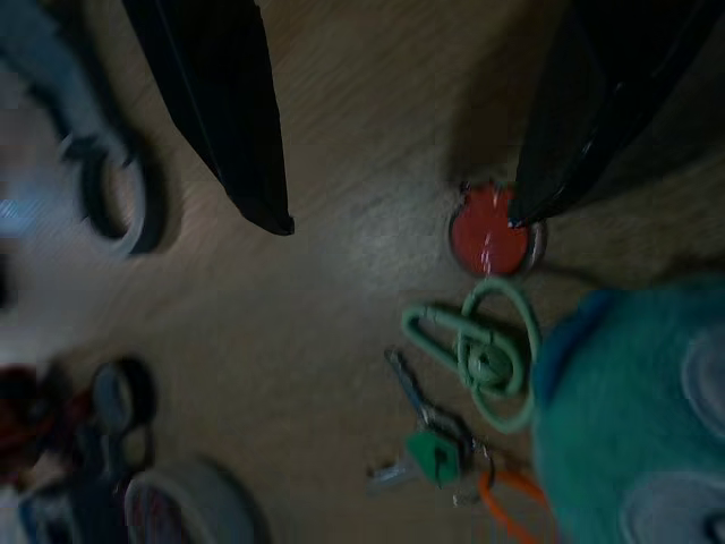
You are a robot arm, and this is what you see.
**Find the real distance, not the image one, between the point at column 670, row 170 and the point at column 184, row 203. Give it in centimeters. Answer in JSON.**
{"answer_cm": 19}

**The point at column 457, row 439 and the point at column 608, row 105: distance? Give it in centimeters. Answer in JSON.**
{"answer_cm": 12}

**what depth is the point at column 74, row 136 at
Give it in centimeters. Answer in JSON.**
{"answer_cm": 23}

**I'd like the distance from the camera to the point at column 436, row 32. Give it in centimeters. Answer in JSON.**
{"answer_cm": 13}

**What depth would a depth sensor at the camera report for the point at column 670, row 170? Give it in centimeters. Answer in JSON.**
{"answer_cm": 11}

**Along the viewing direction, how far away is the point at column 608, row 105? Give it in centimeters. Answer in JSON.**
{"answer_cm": 7}

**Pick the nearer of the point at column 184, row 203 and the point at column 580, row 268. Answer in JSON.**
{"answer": "point at column 580, row 268"}

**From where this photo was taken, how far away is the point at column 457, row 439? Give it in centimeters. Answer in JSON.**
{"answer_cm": 16}

